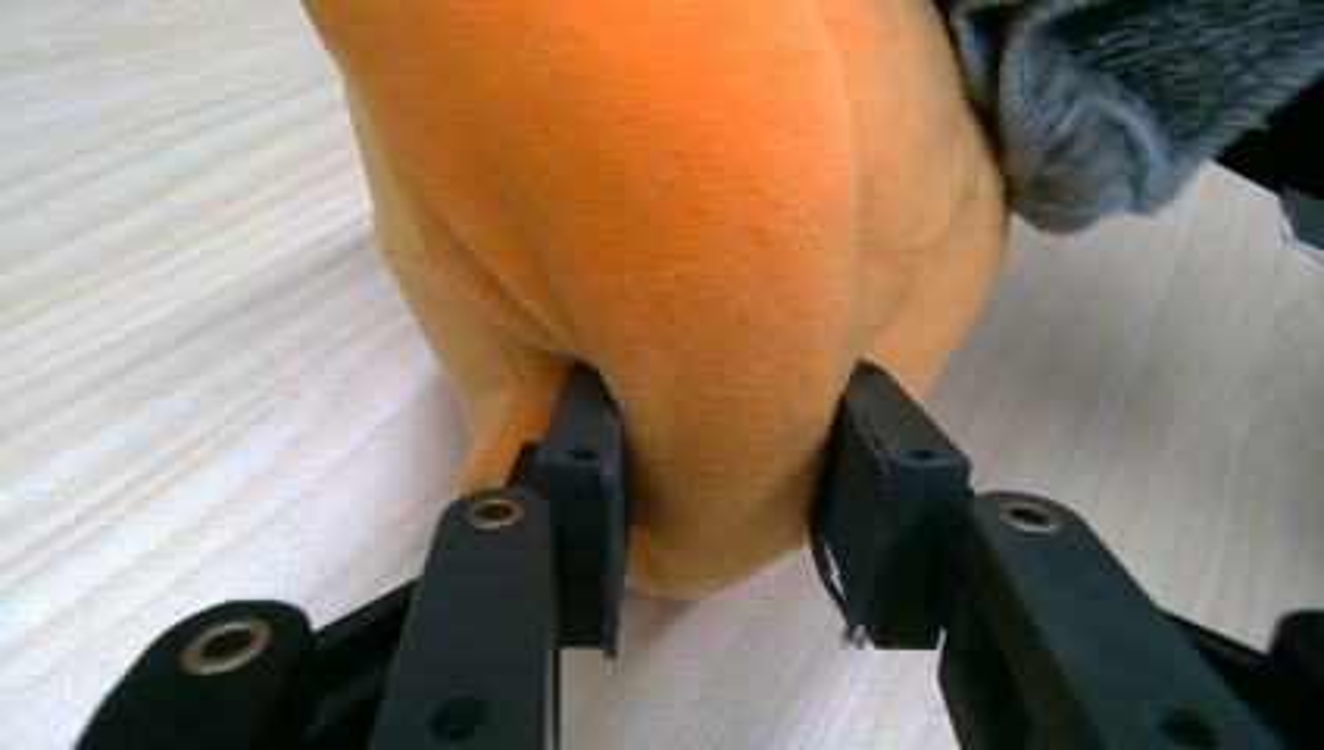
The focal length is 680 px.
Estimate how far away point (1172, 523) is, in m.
0.18
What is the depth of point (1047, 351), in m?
0.22
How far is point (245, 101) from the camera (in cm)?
20.9
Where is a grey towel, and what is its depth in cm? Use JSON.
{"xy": [1119, 85], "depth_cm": 12.8}
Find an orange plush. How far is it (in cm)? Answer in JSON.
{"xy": [688, 182], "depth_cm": 7.4}
